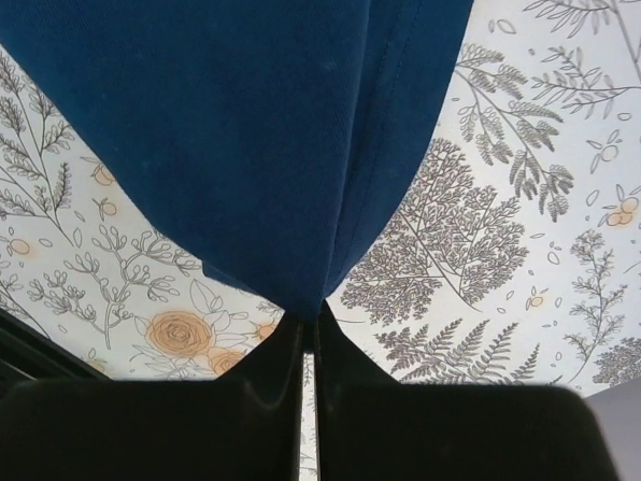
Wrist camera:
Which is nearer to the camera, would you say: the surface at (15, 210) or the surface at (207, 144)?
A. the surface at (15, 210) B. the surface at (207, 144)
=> B
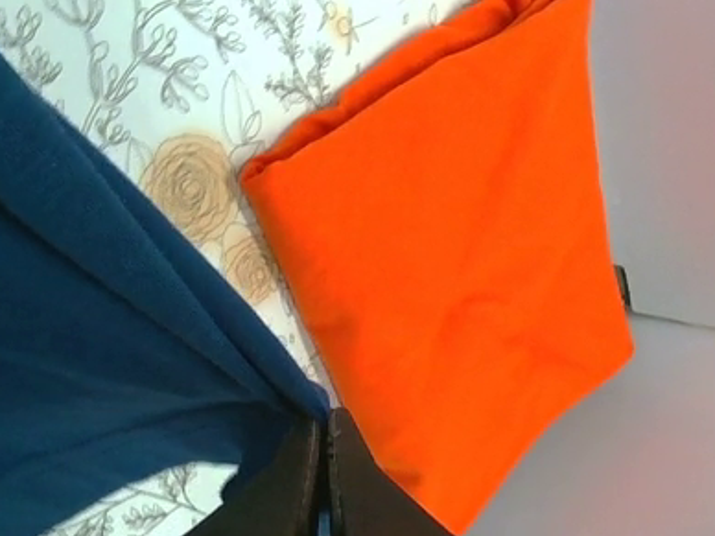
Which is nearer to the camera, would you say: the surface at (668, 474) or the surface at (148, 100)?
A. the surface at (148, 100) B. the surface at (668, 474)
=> A
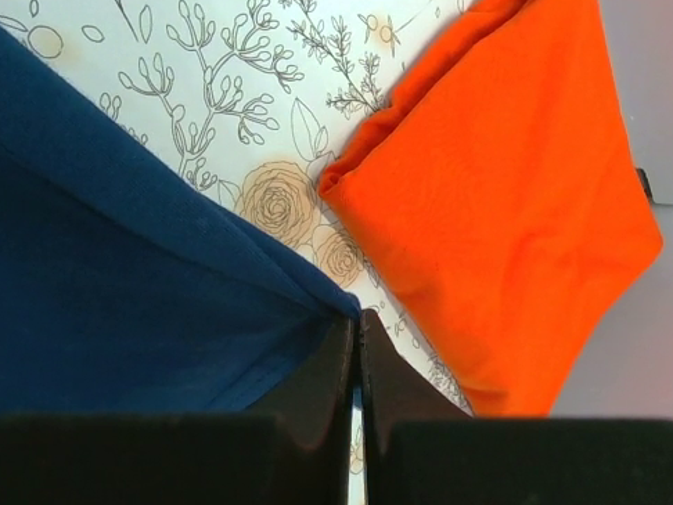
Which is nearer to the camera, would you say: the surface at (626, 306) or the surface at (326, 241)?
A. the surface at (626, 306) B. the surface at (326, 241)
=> B
